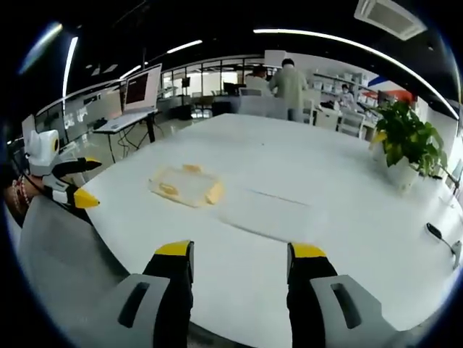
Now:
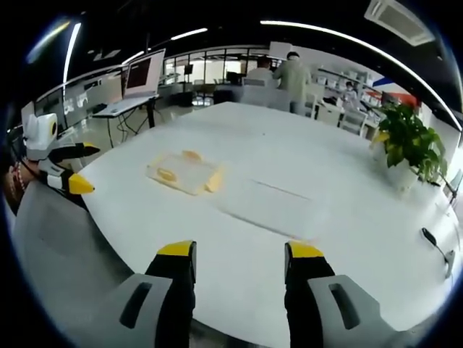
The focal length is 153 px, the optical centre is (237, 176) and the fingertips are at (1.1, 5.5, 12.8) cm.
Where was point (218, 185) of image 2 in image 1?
[218, 196]
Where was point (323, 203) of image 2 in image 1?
[322, 208]
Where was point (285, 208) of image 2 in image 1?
[284, 215]
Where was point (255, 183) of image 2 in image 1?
[254, 193]
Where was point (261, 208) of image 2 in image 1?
[261, 217]
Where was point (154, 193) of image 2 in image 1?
[156, 206]
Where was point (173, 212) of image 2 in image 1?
[175, 224]
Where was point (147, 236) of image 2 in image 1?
[151, 247]
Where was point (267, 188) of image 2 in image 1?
[266, 198]
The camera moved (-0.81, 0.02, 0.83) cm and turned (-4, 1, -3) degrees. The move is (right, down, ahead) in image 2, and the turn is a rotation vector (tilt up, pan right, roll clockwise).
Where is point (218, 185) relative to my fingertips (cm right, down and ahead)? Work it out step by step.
In image 1: (218, 196)
Lens distortion: small
With the camera's turn undone = (218, 196) rotated by (4, -1, 3) degrees = (215, 184)
Shift in x = 215 - 218 = -3 px, too small to triangulate
Estimated depth ≈ 33.3 cm
Right of the camera ≈ -4.1 cm
Down from the camera ≈ 1.8 cm
Offset = (right, down, depth) - fingertips = (-4.1, 1.8, 33.3) - (1.1, 5.5, 12.8) = (-5.2, -3.7, 20.5) cm
Between the fingers? no
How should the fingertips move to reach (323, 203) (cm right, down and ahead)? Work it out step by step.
In image 1: (322, 208)
Lens distortion: too large to triangulate
Estimated depth ≈ 29.9 cm
Right of the camera ≈ 19.1 cm
Down from the camera ≈ 5.9 cm
Offset = (right, down, depth) - fingertips = (19.1, 5.9, 29.9) - (1.1, 5.5, 12.8) = (18.0, 0.4, 17.1) cm
Between the fingers? no
